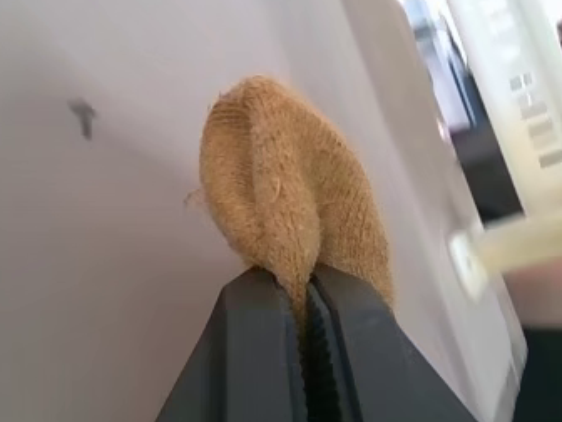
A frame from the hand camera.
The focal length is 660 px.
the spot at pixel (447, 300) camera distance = 40.4 cm
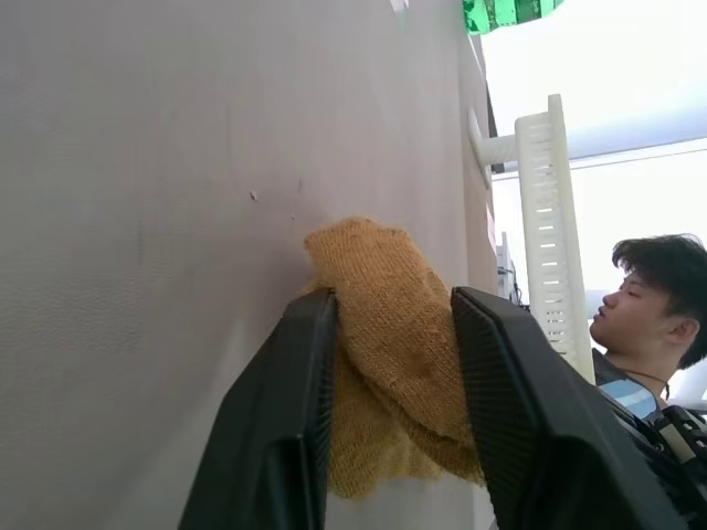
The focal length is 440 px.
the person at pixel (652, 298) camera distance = 85.7 cm
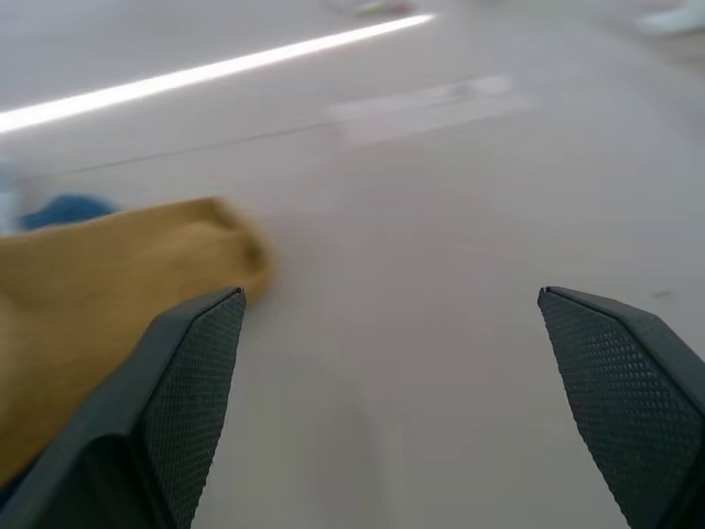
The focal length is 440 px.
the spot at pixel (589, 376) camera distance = 8.2 cm
